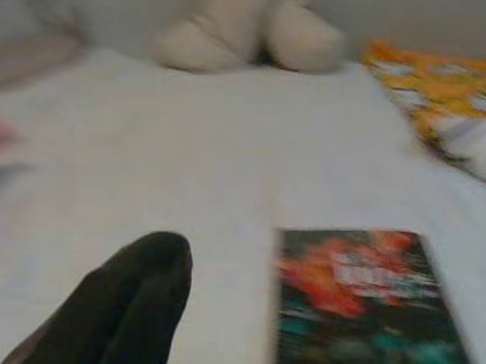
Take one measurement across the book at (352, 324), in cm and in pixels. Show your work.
True span ≈ 13.5 cm
Edge pixels: (278, 324), (454, 324)
Apparent span = 454 - 278 = 176 px
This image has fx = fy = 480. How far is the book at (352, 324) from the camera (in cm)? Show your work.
Distance = focal length × true span / apparent span = 480 × 13.5 / 176 = 36.8 cm
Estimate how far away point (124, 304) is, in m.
0.069
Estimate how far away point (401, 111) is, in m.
0.872
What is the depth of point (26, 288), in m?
0.392
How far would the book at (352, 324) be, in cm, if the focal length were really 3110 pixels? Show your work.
Distance = focal length × true span / apparent span = 3110 × 13.5 / 176 = 238.6 cm
